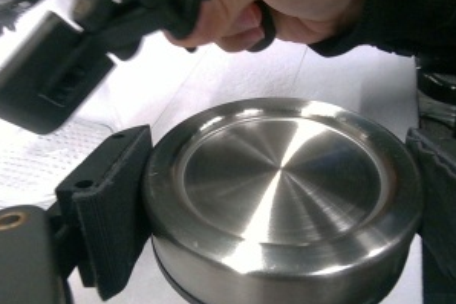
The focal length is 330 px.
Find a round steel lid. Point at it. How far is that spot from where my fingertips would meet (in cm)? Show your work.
Where the fingertips would meet: at (271, 164), depth: about 10.8 cm
Round steel lid: at (282, 193), depth: about 8.7 cm
Forward = object depth - fingertip depth = 8.7 - 10.8 = -2.1 cm
Right of the fingertips: about 0.2 cm
Down from the fingertips: about 0.8 cm
Distance = sqrt(forward^2 + right^2 + down^2) = sqrt((-2.1)^2 + 0.2^2 + 0.8^2) = 2.3 cm
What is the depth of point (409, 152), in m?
0.095
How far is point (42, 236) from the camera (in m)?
0.064
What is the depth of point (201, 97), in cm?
28.0
